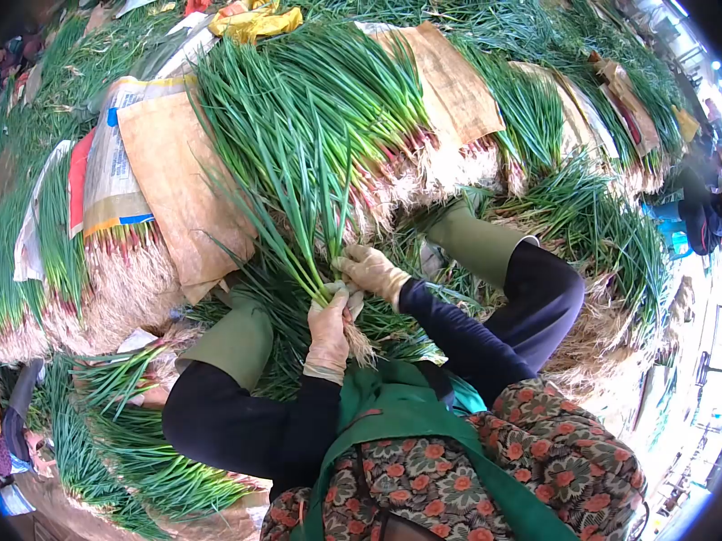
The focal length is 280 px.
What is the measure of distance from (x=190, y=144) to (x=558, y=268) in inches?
31.94

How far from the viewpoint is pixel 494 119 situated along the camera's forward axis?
24.24 inches

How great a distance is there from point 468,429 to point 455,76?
2.703ft

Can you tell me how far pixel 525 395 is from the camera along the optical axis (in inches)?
9.55

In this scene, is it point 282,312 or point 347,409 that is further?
point 282,312

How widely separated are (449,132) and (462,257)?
1.070ft

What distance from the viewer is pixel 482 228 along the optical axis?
24.35 inches

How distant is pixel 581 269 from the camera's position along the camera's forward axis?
20.97 inches

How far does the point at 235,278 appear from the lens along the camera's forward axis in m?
0.610

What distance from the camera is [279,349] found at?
61.2cm

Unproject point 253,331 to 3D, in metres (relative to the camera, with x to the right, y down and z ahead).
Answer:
(-0.217, 0.123, 0.521)

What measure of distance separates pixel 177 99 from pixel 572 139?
1356 mm

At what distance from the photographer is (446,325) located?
0.376 meters

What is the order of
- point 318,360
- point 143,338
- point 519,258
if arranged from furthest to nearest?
point 143,338 > point 519,258 > point 318,360

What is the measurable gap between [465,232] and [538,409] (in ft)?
1.590

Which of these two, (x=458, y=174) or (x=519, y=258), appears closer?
(x=519, y=258)

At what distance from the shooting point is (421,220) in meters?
0.735

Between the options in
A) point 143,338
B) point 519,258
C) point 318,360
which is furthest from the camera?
point 143,338

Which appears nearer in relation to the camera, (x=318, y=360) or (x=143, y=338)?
(x=318, y=360)

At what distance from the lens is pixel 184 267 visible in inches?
19.29

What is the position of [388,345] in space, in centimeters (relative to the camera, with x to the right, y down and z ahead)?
(6.4, 17.0, 61.1)

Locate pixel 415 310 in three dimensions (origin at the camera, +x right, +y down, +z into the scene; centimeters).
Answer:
(8.1, 5.9, 40.0)

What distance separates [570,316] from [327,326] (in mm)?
416
